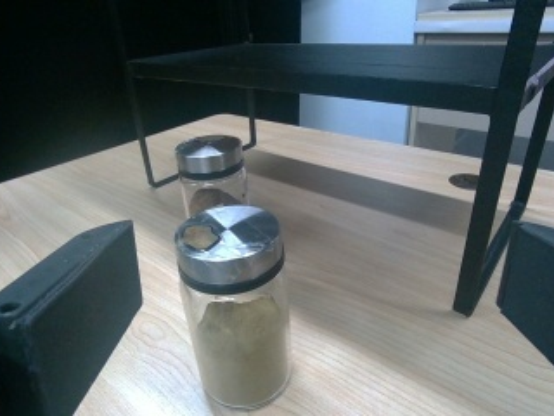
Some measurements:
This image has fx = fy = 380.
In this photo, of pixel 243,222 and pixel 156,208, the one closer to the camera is pixel 243,222.
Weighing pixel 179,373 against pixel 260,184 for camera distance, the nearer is pixel 179,373.
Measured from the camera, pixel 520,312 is 8.6 cm away.
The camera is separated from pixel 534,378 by 27.2 cm.
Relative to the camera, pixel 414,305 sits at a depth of 34.6 cm.
